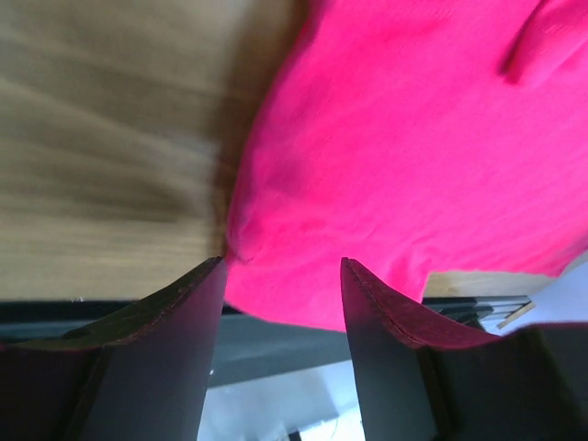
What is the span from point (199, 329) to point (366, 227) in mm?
127

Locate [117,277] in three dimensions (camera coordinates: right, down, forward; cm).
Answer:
(-8.3, 2.4, 16.4)

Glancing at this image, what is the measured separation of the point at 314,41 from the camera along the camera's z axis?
0.358 feet

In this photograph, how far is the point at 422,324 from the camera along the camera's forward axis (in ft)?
0.260

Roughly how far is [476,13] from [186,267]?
162 mm

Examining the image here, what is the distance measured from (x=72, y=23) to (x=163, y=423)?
0.098 m

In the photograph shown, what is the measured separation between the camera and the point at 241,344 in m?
0.283

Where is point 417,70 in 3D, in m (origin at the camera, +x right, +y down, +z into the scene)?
(0.045, -0.058, 0.134)

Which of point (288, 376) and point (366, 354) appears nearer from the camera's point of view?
point (366, 354)

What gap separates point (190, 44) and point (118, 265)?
10.3 centimetres

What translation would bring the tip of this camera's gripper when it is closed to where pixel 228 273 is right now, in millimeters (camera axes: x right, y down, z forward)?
(-30, 9, 40)

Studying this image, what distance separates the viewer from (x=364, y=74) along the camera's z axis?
0.128m

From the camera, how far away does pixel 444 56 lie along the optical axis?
0.437ft

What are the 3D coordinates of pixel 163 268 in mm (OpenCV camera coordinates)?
(-64, 21, 173)

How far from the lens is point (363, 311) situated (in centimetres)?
10.7

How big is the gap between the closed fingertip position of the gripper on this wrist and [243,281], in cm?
5.8

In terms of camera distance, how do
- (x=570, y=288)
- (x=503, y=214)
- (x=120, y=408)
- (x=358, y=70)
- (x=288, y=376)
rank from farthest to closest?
(x=570, y=288), (x=288, y=376), (x=503, y=214), (x=358, y=70), (x=120, y=408)

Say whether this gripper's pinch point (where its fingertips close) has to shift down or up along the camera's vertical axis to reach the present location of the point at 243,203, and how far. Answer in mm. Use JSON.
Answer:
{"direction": "up", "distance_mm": 26}

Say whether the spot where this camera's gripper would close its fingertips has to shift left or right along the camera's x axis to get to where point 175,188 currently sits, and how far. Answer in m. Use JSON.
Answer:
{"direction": "left", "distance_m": 0.041}

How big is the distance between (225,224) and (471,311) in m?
0.496

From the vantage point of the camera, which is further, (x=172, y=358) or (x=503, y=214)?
(x=503, y=214)

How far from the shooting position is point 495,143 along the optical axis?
0.650ft

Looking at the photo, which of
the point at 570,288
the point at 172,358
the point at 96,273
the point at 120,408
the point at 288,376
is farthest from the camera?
the point at 570,288

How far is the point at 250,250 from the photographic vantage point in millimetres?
172

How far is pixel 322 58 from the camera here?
0.115 metres

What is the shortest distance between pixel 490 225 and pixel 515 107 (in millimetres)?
140

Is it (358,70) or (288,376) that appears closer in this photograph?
(358,70)
